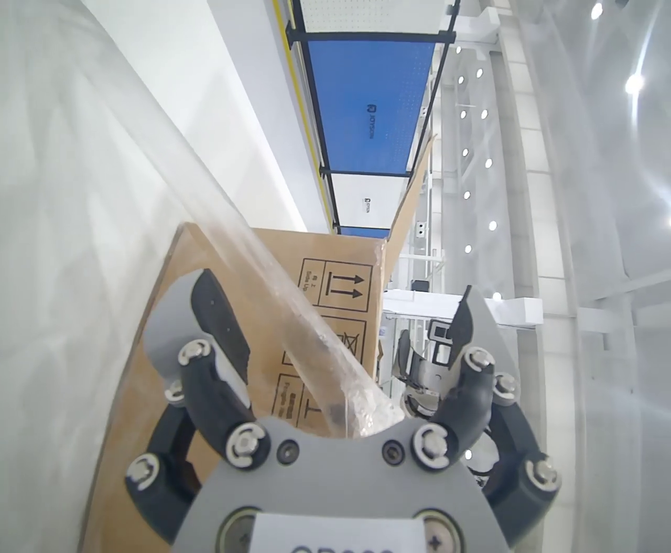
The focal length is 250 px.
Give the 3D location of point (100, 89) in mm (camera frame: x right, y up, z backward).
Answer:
(-128, 99, -120)

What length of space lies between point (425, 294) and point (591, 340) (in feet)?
10.80

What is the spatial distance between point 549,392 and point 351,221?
510.3 centimetres

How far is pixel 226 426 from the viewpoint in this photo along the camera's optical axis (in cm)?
6.5

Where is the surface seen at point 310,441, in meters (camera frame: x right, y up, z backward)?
(-0.008, -0.040, -0.059)

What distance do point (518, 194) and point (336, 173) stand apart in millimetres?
5133

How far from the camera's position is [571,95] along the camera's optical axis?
4.78 m

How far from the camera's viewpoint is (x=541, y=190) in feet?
17.56

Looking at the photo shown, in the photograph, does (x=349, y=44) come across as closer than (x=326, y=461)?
No

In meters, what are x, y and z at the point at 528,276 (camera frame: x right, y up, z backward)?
(4.186, 0.005, -5.525)

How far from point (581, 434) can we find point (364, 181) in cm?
622.1

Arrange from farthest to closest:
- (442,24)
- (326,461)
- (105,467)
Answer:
(442,24) > (105,467) > (326,461)

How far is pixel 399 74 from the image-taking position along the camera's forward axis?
73.54 inches

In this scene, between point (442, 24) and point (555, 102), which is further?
point (555, 102)

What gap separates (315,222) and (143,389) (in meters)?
3.00

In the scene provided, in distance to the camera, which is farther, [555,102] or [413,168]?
[555,102]

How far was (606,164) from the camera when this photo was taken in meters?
4.26

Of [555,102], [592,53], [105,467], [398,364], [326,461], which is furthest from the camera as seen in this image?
[555,102]

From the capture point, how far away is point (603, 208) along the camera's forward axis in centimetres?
438.4

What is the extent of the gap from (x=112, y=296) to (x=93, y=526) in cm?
13.5

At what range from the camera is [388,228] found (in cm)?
399.1

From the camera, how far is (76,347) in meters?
0.13

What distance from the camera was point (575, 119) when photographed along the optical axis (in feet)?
15.63
